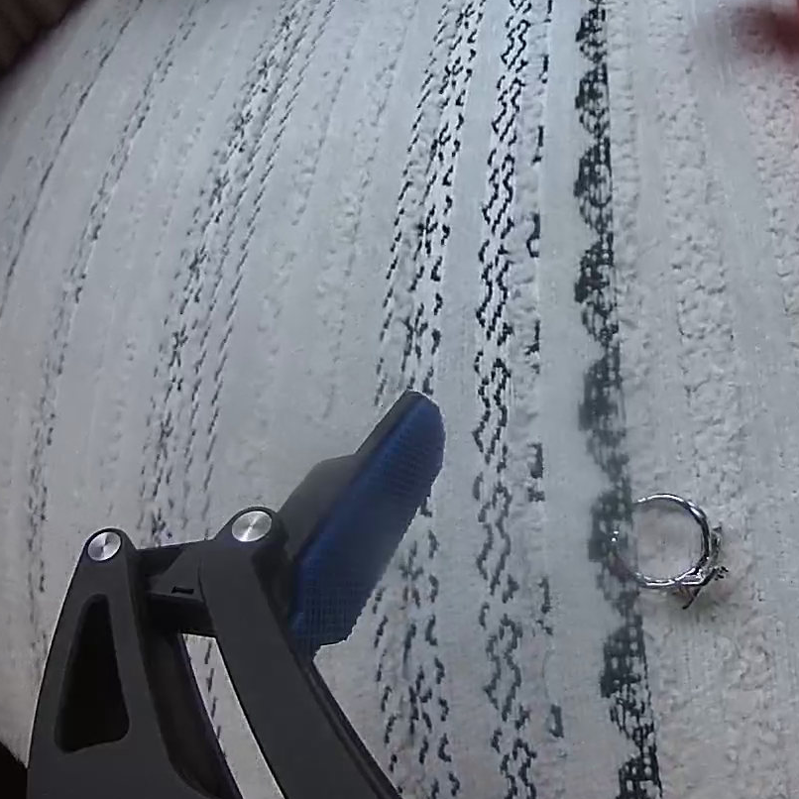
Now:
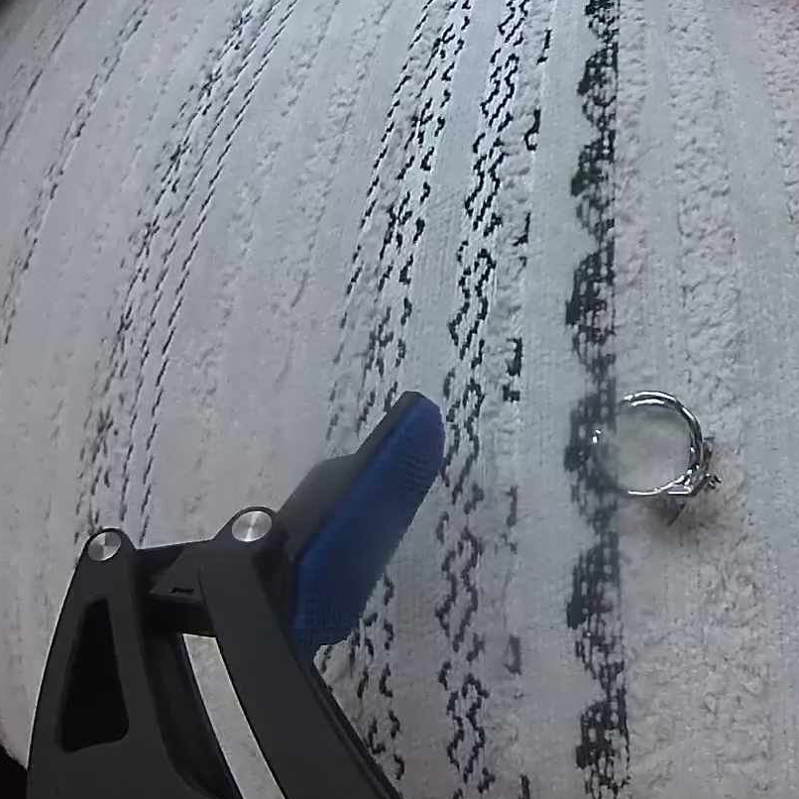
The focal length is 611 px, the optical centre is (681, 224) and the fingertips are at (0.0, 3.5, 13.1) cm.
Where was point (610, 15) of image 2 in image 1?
[599, 107]
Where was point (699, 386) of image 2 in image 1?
[706, 479]
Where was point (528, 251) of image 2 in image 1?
[540, 359]
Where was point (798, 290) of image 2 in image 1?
[795, 382]
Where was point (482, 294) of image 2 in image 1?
[501, 403]
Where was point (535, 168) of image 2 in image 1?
[540, 275]
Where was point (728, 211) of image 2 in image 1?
[725, 308]
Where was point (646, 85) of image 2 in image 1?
[640, 182]
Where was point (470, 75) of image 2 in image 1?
[469, 179]
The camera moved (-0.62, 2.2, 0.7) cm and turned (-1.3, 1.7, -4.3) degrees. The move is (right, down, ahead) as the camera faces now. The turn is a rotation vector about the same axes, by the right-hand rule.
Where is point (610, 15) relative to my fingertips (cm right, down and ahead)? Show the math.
Same point in image 1: (599, 107)
Lens distortion: too large to triangulate
Depth by eye ≈ 18.7 cm
Right of the camera ≈ -2.3 cm
Down from the camera ≈ -6.7 cm
From the fingertips = (right, down, depth) − fingertips = (-2.3, -6.7, 18.7) − (0.0, 3.5, 13.1) = (-2.3, -10.2, 5.6) cm
Between the fingers? no
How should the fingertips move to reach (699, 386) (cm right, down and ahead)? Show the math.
Same point in image 1: (706, 479)
Lens distortion: too large to triangulate
Depth by eye ≈ 12.9 cm
Right of the camera = (x − centre x) × depth ÷ focal length = (699 − 681) × 12.9 ÷ 611 = 0.4 cm
Down from the camera = (y − centre y) × depth ÷ focal length = (386 − 224) × 12.9 ÷ 611 = 3.4 cm
From the fingertips = (right, down, depth) − fingertips = (0.4, 3.4, 12.9) − (0.0, 3.5, 13.1) = (0.4, -0.1, -0.2) cm
Between the fingers? yes
